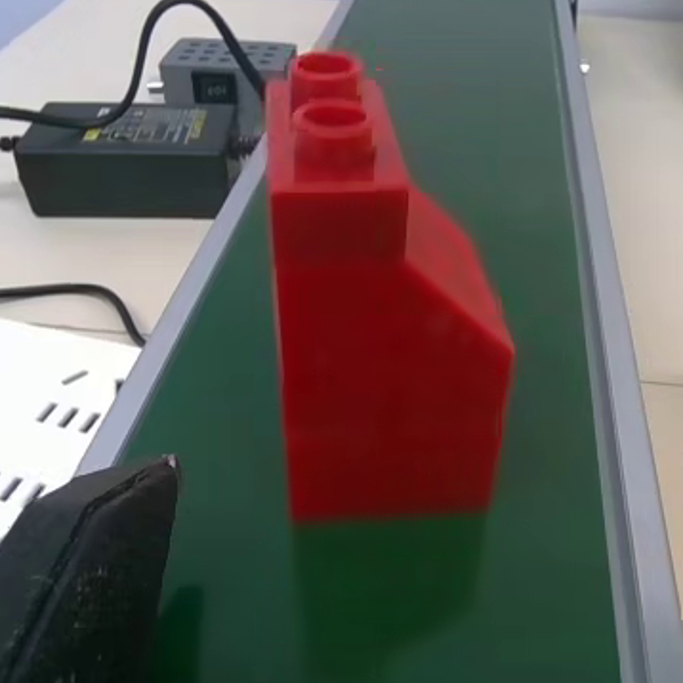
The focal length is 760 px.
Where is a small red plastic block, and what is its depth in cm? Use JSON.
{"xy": [378, 290], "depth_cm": 9.6}
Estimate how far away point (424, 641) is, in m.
0.10
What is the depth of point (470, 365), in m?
0.10
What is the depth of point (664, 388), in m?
0.25
